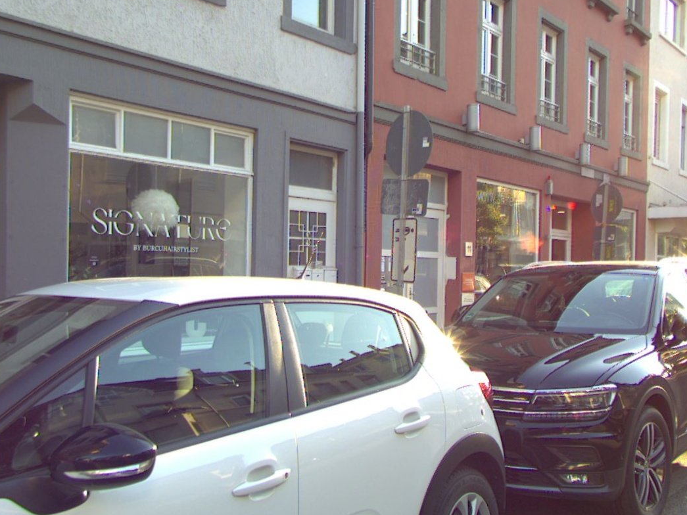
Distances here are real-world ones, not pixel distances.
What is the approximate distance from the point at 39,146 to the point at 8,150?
0.28m

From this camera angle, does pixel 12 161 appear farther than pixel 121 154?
No

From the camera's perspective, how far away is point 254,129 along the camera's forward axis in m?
7.85

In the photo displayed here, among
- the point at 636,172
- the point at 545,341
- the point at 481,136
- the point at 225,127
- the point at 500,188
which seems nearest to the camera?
the point at 545,341

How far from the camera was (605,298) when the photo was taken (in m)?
7.03

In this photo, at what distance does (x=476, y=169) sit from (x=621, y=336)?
7400 mm

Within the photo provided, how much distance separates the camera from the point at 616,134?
16473mm

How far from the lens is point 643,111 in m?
17.9

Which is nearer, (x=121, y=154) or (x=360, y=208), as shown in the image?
(x=121, y=154)

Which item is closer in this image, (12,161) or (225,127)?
(12,161)

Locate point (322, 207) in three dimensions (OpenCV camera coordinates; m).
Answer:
(-0.30, -0.65, 8.93)

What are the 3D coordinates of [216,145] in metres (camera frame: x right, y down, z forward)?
(-1.52, -1.28, 7.67)

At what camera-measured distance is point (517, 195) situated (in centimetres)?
1392

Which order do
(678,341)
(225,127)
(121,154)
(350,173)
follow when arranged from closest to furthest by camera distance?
(678,341), (121,154), (225,127), (350,173)

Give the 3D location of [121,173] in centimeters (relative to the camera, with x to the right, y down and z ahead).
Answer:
(-370, -136, 1055)

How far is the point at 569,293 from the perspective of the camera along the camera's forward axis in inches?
248

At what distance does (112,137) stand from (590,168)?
11668 millimetres

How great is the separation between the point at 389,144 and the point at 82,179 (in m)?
7.30

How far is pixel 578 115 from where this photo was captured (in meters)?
14.7

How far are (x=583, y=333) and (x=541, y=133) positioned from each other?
357 inches

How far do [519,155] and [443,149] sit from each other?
8.52 ft

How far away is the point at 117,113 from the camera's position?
6510mm

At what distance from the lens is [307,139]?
8.46 metres
